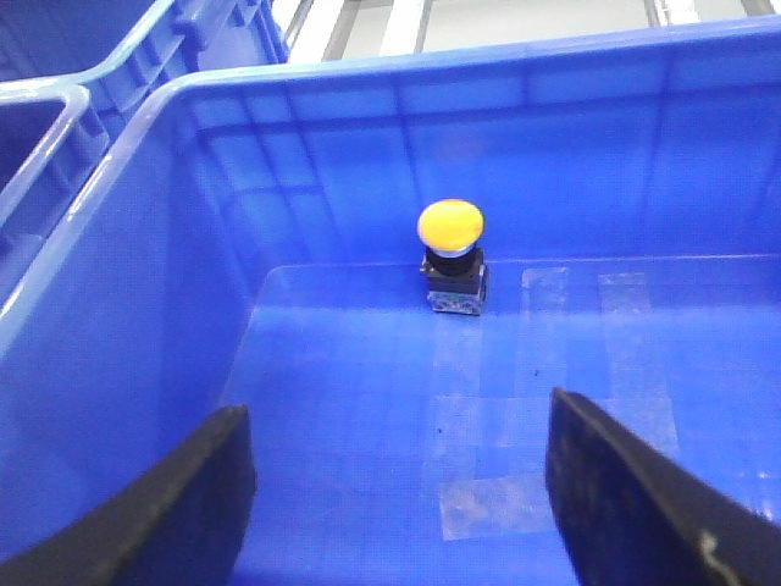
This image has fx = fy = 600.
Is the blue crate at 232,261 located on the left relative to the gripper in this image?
yes

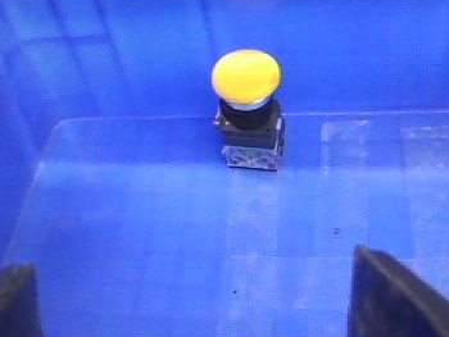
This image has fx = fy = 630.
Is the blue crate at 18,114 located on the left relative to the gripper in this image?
yes

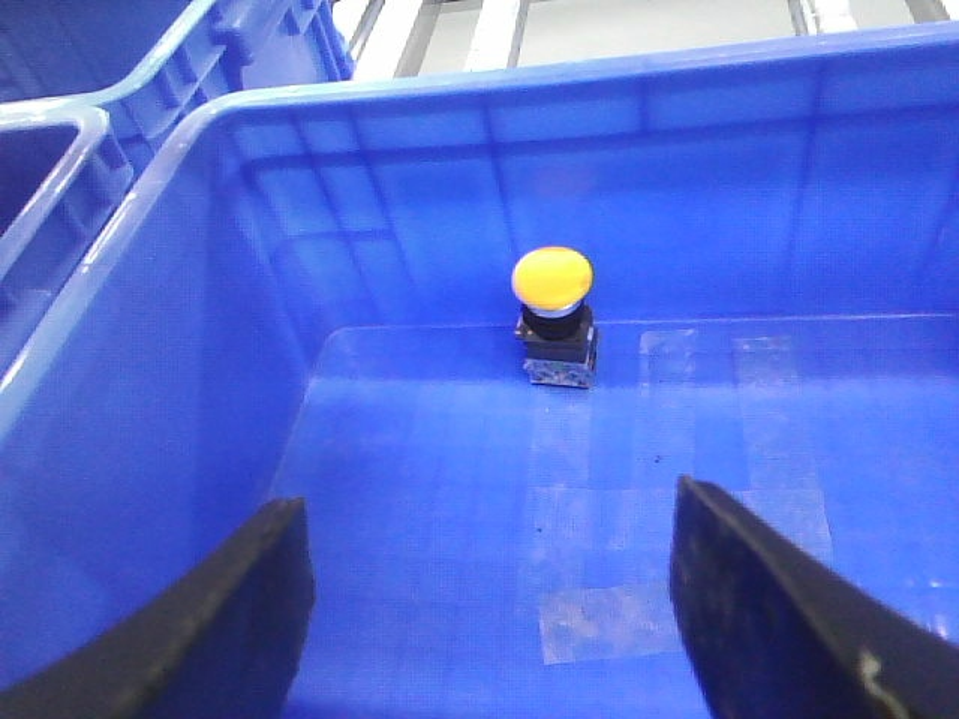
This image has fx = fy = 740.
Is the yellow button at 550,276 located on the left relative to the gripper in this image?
no

